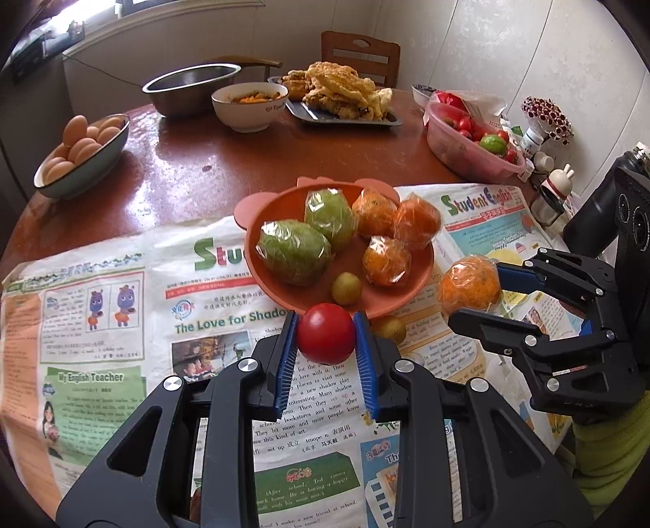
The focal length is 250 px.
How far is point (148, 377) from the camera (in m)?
0.13
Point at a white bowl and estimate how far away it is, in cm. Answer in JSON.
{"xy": [242, 118], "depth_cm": 28.1}
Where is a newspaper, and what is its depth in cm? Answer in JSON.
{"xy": [132, 327], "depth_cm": 14.4}
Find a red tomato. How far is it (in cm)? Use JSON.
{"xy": [326, 336], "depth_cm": 10.4}
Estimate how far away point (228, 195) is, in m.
0.24
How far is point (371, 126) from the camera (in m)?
0.38
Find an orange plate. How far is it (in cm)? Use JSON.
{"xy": [260, 208], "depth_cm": 19.6}
